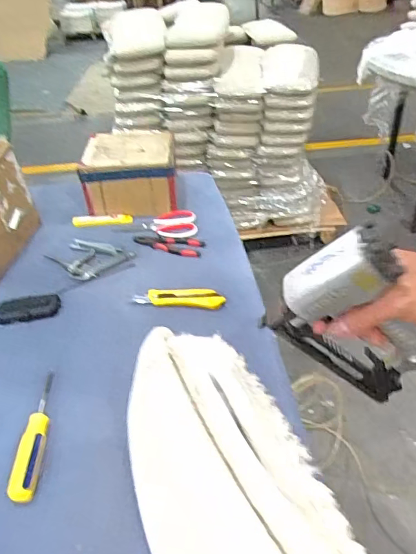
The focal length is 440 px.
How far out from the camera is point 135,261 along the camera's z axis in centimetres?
92.2

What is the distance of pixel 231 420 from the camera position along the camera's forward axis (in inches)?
15.79

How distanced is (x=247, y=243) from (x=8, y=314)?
159.6 centimetres

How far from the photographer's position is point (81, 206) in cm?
108.7

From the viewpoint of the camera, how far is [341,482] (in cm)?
127.6

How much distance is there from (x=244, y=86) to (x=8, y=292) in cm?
136.7

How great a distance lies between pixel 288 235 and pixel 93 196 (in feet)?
4.687

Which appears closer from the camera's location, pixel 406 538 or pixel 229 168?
pixel 406 538

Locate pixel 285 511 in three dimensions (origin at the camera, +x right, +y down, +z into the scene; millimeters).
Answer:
(61, 185, 347)

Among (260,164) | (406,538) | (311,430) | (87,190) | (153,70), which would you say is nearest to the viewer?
(87,190)

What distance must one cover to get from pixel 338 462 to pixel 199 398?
1098 mm

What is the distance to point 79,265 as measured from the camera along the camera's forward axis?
90.8cm

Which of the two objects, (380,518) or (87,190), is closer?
(87,190)

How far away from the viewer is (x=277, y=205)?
2098 mm

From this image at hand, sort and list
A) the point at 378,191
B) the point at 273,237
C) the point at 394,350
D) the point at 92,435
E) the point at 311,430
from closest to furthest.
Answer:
the point at 394,350 → the point at 92,435 → the point at 311,430 → the point at 273,237 → the point at 378,191

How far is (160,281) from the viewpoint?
0.861 meters

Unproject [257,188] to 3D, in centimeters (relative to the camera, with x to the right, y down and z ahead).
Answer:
(23.0, -41.0, 204.5)

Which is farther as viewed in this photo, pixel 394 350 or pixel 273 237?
pixel 273 237

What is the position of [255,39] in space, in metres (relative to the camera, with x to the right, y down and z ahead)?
(0.242, -1.212, 2.241)

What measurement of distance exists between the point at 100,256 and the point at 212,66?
116.5 cm

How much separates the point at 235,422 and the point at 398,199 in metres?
2.434

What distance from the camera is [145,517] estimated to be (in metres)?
0.484

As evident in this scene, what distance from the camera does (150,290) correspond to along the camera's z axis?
2.698 ft
